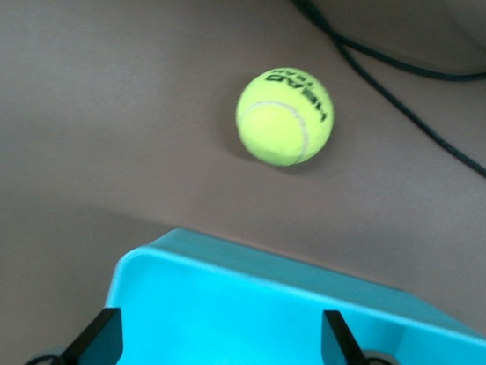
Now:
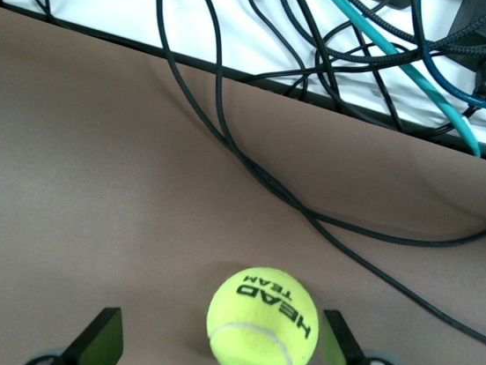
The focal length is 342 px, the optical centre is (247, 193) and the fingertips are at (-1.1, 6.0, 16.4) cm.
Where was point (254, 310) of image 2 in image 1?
[280, 91]
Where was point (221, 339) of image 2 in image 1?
[249, 118]
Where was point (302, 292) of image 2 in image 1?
[322, 88]
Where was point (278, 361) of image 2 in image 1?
[296, 135]
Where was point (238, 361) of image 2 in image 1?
[261, 135]
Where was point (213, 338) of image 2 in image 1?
[242, 121]
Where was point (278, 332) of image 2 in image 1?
[299, 109]
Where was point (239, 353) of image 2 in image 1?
[263, 128]
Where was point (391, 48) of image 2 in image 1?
out of view
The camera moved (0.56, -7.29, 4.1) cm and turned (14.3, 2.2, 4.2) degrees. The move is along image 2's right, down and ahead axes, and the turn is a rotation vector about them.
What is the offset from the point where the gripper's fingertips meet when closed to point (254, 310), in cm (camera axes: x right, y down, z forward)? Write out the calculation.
In image 1: (280, 91)
Lens distortion: small
With the camera's turn undone = (280, 91) rotated by (-14.3, -2.2, -4.2) degrees = (261, 178)
Parallax in y = 178 - 310 = -132 px
Pixels from centre = 178 - 193 = -15 px
Depth = (focal length · move down - pixels from centre · move ahead) / parallax = (342 · (-7.29) - (-15) · 4.1) / (-132) = (-2493.18 - (-61.5)) / (-132) = -2431.68 / (-132) = 18.4 cm
Right of the camera = (x - centre x) · depth / focal length = (254 - 247) · 18.4 / 342 = 0.4 cm
Down from the camera = (y - centre y) · depth / focal length = (310 - 193) · 18.4 / 342 = 6.3 cm
Offset = (right, down, depth) - fingertips = (0.4, 6.3, 18.4) - (-1.1, 6.0, 16.4) = (1.5, 0.3, 2.0) cm
Between the fingers? no
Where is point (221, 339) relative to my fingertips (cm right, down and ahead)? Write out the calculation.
In image 1: (249, 118)
Lens distortion: small
With the camera's turn undone = (249, 118) rotated by (-14.3, -2.2, -4.2) degrees = (234, 205)
Parallax in y = 205 - 339 = -134 px
Pixels from centre = 205 - 193 = 12 px
Depth = (focal length · move down - pixels from centre · move ahead) / parallax = (342 · (-7.29) - 12 · 4.1) / (-134) = (-2493.18 - 49.2) / (-134) = -2542.38 / (-134) = 19.0 cm
Right of the camera = (x - centre x) · depth / focal length = (221 - 247) · 19.0 / 342 = -1.4 cm
Down from the camera = (y - centre y) · depth / focal length = (339 - 193) · 19.0 / 342 = 8.1 cm
Offset = (right, down, depth) - fingertips = (-1.4, 8.1, 19.0) - (-1.1, 6.0, 16.4) = (-0.3, 2.1, 2.6) cm
Between the fingers? no
